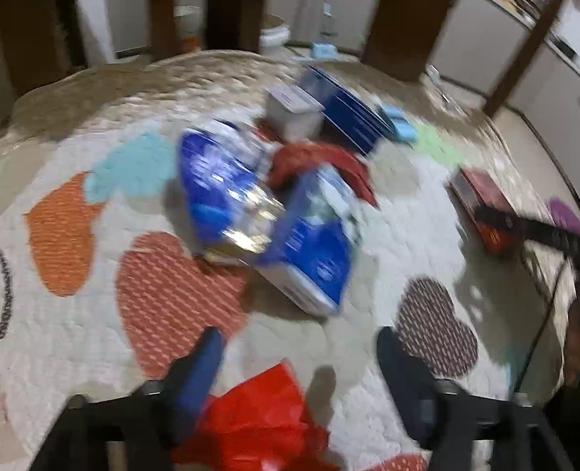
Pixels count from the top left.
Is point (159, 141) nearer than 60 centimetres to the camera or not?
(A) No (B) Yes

(B) Yes

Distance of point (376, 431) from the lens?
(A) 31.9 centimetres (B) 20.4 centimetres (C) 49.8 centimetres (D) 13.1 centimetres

(D) 13.1 centimetres

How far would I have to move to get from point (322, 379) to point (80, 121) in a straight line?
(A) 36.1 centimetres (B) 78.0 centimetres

(A) 36.1 centimetres

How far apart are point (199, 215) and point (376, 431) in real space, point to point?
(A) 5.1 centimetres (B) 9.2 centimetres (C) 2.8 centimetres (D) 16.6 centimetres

(D) 16.6 centimetres

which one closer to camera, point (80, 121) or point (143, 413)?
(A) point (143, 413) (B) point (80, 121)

(A) point (143, 413)

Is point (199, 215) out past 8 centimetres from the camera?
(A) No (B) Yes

(B) Yes

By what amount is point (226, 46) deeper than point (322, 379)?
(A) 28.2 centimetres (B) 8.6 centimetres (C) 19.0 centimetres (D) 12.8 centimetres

(D) 12.8 centimetres

